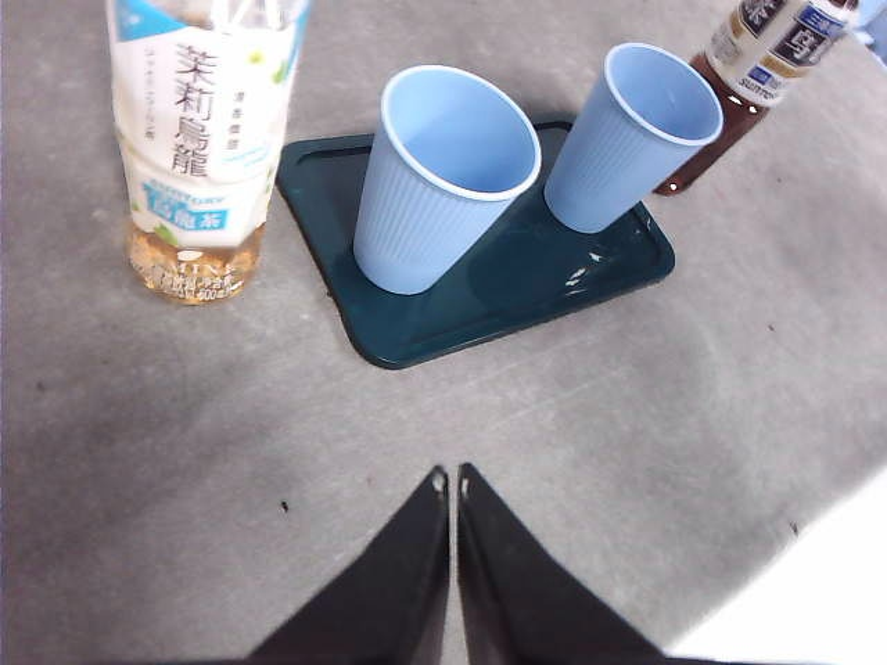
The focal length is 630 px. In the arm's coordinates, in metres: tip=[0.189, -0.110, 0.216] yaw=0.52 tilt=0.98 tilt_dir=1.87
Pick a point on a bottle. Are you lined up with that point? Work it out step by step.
Bottle: at (768, 45)
Spot straight below the gripper: (314, 638)
Gap right in the image ≈ 0.228 m
Gap up in the image ≈ 0.334 m
Image right, in the arm's axes = (cos(yaw), sin(yaw)) = (cos(0.52), sin(0.52)) = (0.868, 0.497)
Image up, in the arm's axes = (-sin(yaw), cos(yaw)) = (-0.497, 0.868)
Move = gap right × image right + gap up × image up = 0.228 × (0.868, 0.497) + 0.334 × (-0.497, 0.868) = (0.032, 0.403) m
Goal = tip + move = (0.189, -0.110) + (0.032, 0.403) = (0.221, 0.293) m
Distance to move = √(0.032² + 0.403²) = 0.404 m
Lined up (within 0.02 m)? 0.404 ≥ 0.02, so no
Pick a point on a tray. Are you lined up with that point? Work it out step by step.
Tray: at (534, 270)
Spot straight below the gripper: (314, 638)
Gap right in the image ≈ 0.120 m
Gap up in the image ≈ 0.231 m
Image right, in the arm's axes = (cos(yaw), sin(yaw)) = (cos(0.52), sin(0.52)) = (0.868, 0.497)
Image up, in the arm's axes = (-sin(yaw), cos(yaw)) = (-0.497, 0.868)
Move = gap right × image right + gap up × image up = 0.120 × (0.868, 0.497) + 0.231 × (-0.497, 0.868) = (-0.011, 0.260) m
Goal = tip + move = (0.189, -0.110) + (-0.011, 0.260) = (0.178, 0.150) m
Distance to move = √((-0.011)² + 0.260²) = 0.260 m
Lined up (within 0.02 m)? 0.260 ≥ 0.02, so no
